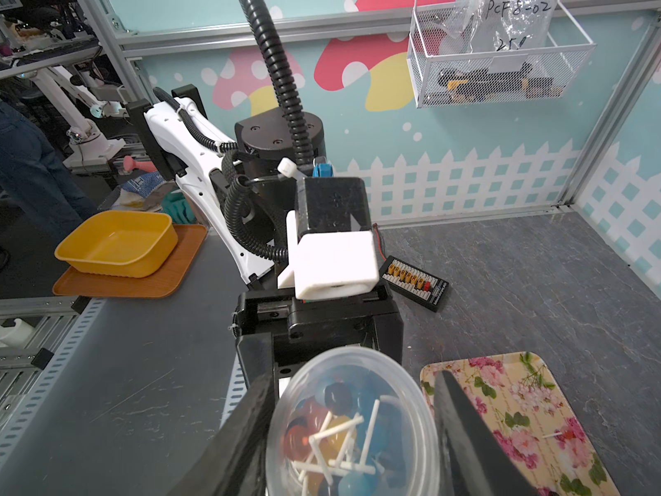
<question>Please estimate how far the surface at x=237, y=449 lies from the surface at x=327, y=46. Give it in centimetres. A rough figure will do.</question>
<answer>about 61 cm</answer>
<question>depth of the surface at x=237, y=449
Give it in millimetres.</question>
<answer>about 69 mm</answer>
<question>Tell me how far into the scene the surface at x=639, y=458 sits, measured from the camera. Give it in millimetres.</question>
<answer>about 369 mm</answer>
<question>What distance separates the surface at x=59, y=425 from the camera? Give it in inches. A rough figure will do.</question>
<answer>about 20 in</answer>
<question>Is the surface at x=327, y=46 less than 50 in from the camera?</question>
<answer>yes</answer>
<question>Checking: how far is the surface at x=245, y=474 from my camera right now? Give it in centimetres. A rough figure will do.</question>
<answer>about 8 cm</answer>
